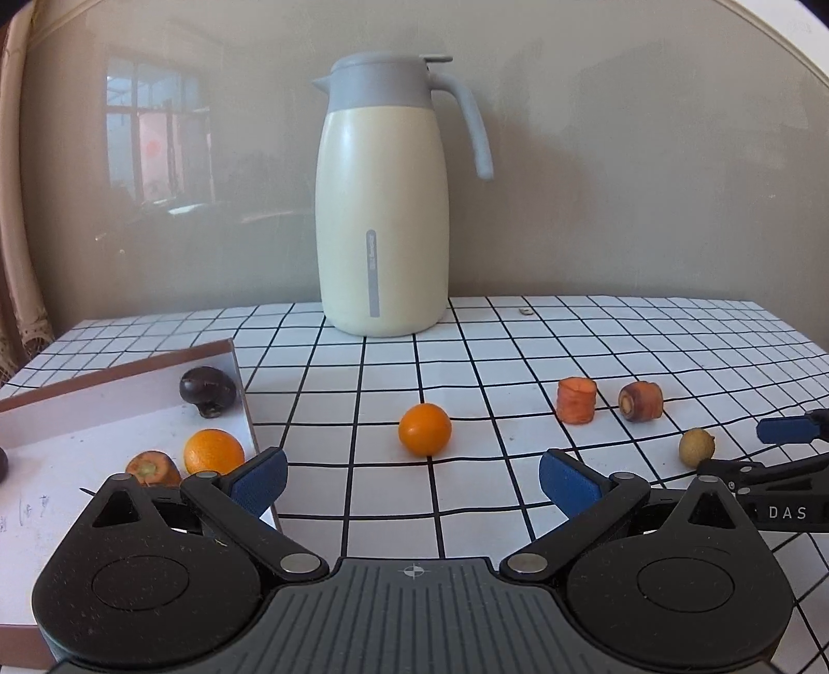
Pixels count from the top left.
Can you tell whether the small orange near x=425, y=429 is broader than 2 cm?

Yes

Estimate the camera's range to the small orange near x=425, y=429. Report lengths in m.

0.222 m

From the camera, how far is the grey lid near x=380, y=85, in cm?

27.4 cm

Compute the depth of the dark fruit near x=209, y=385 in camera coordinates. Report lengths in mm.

243 mm

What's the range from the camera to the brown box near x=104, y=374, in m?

0.230 m

